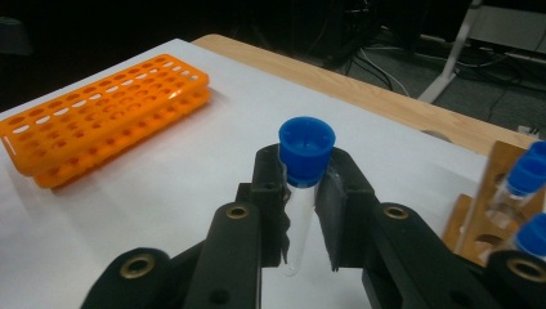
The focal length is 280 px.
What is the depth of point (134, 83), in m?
0.395
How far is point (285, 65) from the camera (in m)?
0.547
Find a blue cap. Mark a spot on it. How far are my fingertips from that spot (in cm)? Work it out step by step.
Where the fingertips would meet: at (294, 170), depth ≈ 11.2 cm
Blue cap: at (305, 134), depth ≈ 7.4 cm
Ahead = object depth - fingertip depth = 7.4 - 11.2 = -3.8 cm
Right of the fingertips ≈ 0.0 cm
Down from the fingertips ≈ -1.2 cm
Distance = √(ahead² + right² + down²) = √((-3.8)² + 0.0² + (-1.2)²) = 4.0 cm
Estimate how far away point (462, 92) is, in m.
1.467
